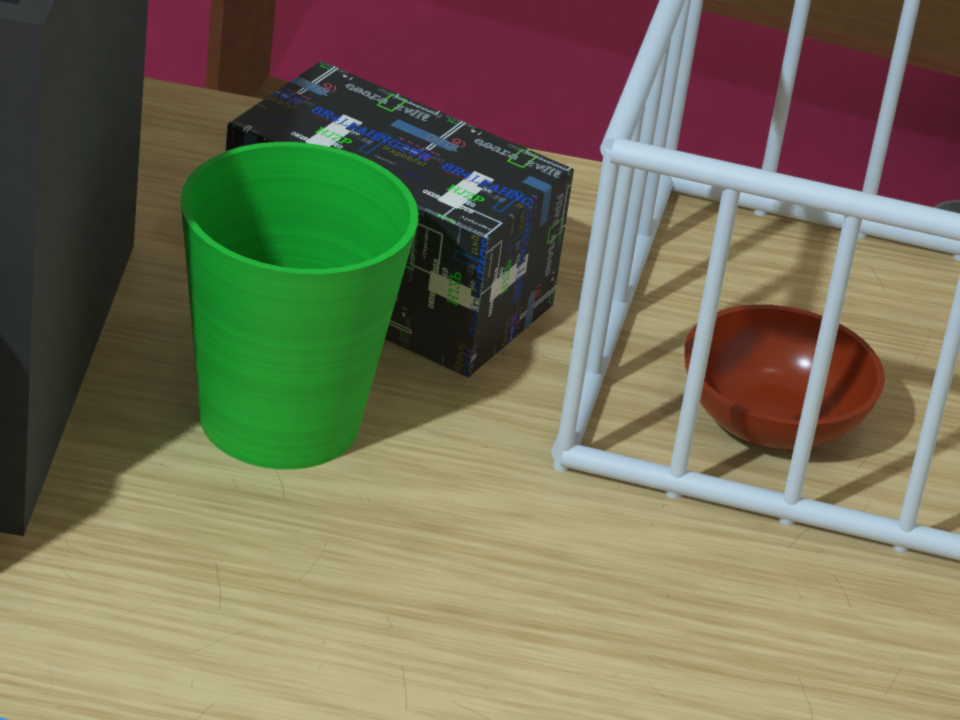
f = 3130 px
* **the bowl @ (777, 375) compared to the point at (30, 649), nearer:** the point at (30, 649)
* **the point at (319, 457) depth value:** 1.22 meters
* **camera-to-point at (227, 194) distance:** 1.22 meters
